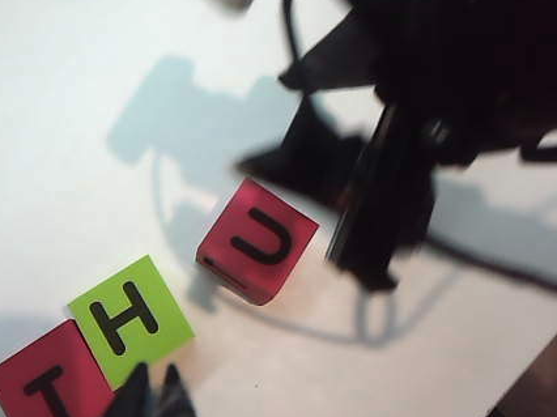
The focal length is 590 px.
Which side edge of the image does the green block at (130, 318) manage to be nearer to than the red block at (251, 247), left or right? Answer in JSON. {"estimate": "left"}
In pixel coordinates, is x of the green block at (130, 318) minus x of the red block at (251, 247) positive or negative? Answer in JSON. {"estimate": "negative"}
If you crop this photo from the bottom edge upward, is the green block at (130, 318) the last of the two to be cut away, compared with the red block at (251, 247)? Answer in JSON. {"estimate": "no"}
